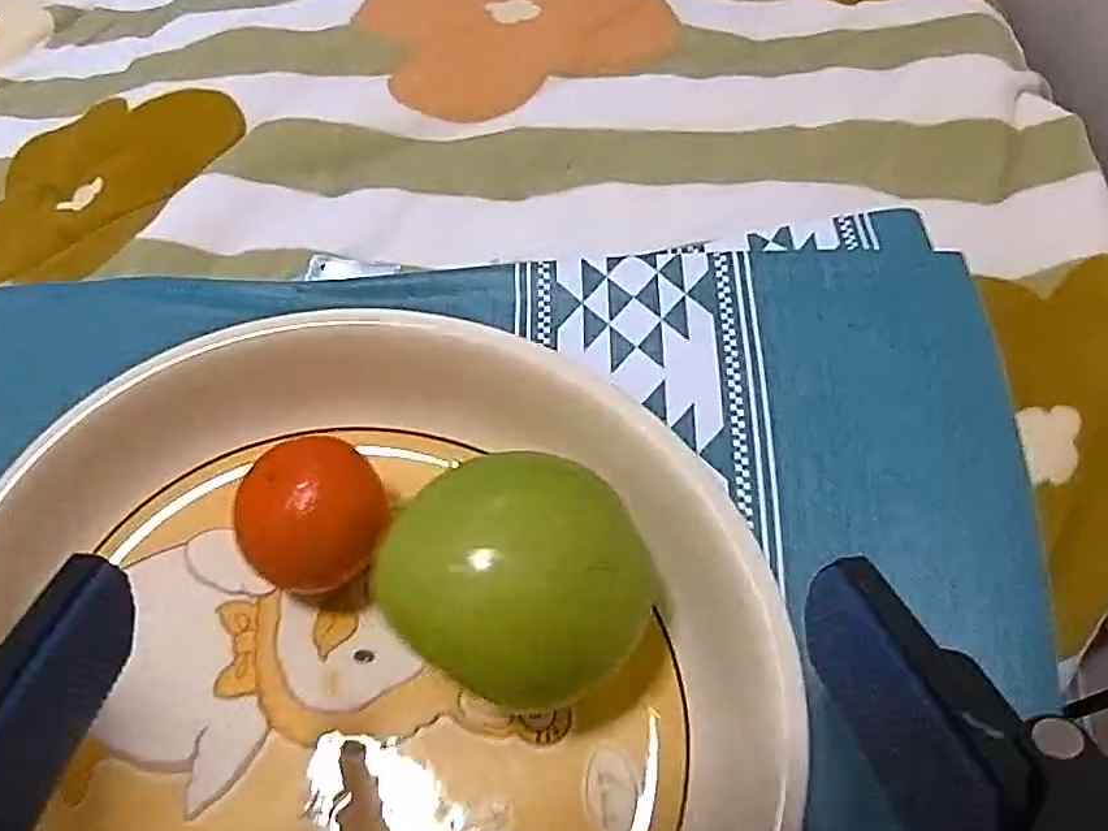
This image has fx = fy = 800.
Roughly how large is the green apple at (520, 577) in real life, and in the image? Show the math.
True size ~ 4.5 cm
Edge pixels: (433, 665), (610, 488)
Size in pixels = sqrt((610 - 433)**2 + (665 - 488)**2) = 250 px
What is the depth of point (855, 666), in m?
0.089
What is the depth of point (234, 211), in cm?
55.4
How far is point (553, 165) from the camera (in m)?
0.551
